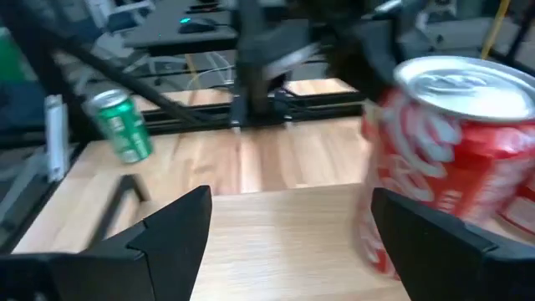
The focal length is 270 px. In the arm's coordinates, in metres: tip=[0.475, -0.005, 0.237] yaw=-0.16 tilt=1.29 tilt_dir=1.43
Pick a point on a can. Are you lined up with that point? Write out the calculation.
Can: pixel (452, 159)
Where the gripper would land, going straight down: below the image
Error right in the image ~ 0.060 m
Error up in the image ~ 0.006 m
Image right, in the arm's axes = (cos(yaw), sin(yaw)) = (cos(-0.16), sin(-0.16)) = (0.987, -0.159)
Image up, in the arm's axes = (-sin(yaw), cos(yaw)) = (0.159, 0.987)
Move = error right * image right + error up * image up = 0.060 * (0.987, -0.159) + 0.006 * (0.159, 0.987) = (0.060, -0.004) m
New position = tip + move = (0.475, -0.005) + (0.060, -0.004) = (0.535, -0.009) m
Distance to move = sqrt(0.060**2 + (-0.004)**2) = 0.060 m
Lined up (within 0.02 m)? 0.060 >= 0.02, so no
